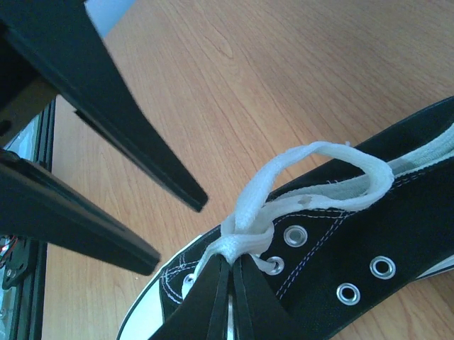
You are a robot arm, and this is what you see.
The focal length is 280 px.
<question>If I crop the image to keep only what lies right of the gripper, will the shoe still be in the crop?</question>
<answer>Yes</answer>
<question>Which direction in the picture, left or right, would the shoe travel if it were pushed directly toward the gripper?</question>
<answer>Left</answer>
